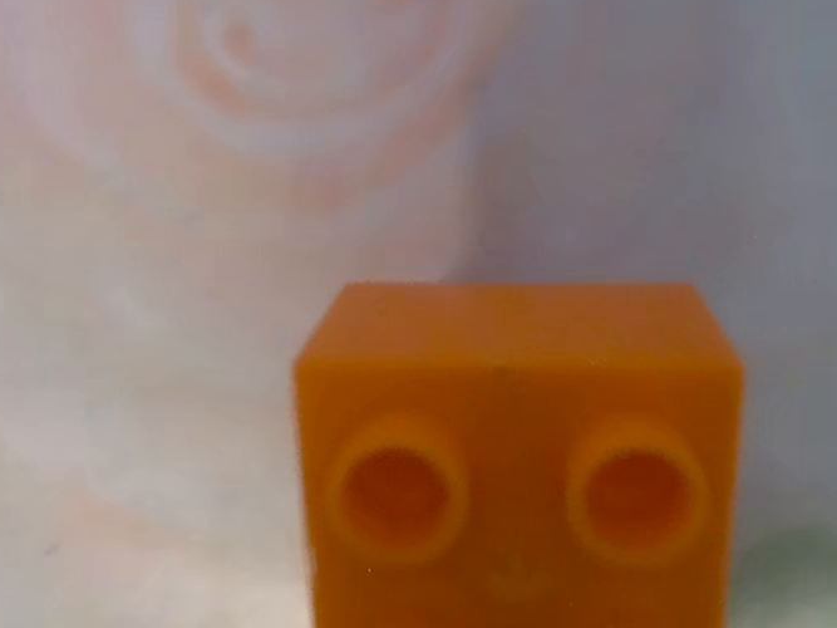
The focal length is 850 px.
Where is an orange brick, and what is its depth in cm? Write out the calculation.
Pixel: (515, 420)
Endpoints: (314, 611), (724, 613)
Size in pixels = √((724 − 314)² + (613 − 611)²) = 410 px
True size ≈ 3.2 cm
Depth = focal length × true size / size in pixels = 850 × 3.2 / 410 = 6.6 cm
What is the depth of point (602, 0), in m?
0.09
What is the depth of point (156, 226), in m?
0.10
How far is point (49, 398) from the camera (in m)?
0.10
